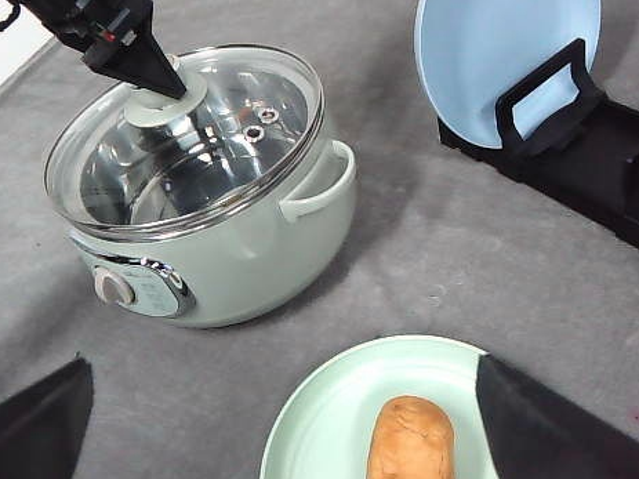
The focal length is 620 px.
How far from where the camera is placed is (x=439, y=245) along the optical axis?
0.546m

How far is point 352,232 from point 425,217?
6.7 centimetres

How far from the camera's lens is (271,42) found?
0.833 meters

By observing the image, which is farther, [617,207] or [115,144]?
[115,144]

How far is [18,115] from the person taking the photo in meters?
0.882

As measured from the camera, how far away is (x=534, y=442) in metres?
0.104

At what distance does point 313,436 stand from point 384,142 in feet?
1.050

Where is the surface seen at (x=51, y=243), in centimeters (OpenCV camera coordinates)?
(-29.5, 0.5, 67.5)

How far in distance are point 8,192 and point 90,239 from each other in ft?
1.191

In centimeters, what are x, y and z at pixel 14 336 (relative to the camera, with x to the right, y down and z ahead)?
(-29.8, 9.4, 59.9)

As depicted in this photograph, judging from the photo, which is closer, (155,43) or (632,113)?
(155,43)

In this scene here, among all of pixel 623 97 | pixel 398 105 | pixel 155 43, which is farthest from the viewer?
pixel 398 105

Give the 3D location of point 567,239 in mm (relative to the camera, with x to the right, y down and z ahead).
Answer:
(200, 0, 518)

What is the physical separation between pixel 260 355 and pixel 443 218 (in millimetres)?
202

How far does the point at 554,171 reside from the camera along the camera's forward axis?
549 mm

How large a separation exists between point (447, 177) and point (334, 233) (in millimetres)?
149

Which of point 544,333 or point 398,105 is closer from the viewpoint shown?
point 544,333

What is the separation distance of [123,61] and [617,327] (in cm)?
40.4

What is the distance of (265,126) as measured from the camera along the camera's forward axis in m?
0.581

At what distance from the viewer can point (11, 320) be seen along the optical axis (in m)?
0.614

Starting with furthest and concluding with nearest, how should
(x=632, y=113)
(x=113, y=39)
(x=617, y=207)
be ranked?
(x=632, y=113), (x=617, y=207), (x=113, y=39)

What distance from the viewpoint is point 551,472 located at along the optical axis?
10.0 cm

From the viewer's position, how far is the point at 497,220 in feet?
1.798
